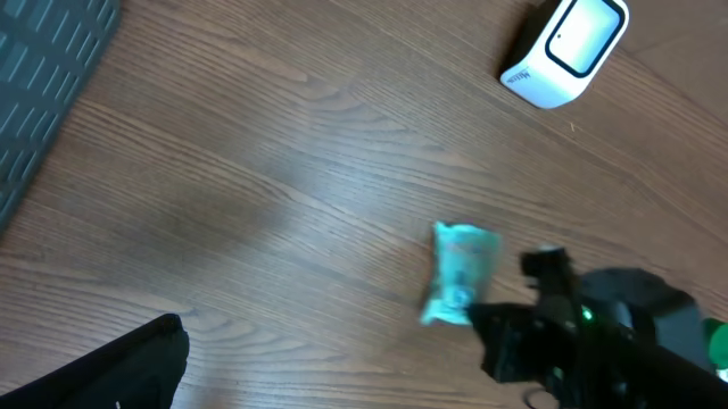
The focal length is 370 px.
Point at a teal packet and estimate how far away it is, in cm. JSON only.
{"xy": [466, 244], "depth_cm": 47.9}
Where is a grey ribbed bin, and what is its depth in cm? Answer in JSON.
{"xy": [57, 32], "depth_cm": 25.8}
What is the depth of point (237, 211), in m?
0.403
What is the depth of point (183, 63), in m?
0.380
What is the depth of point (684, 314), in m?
0.220
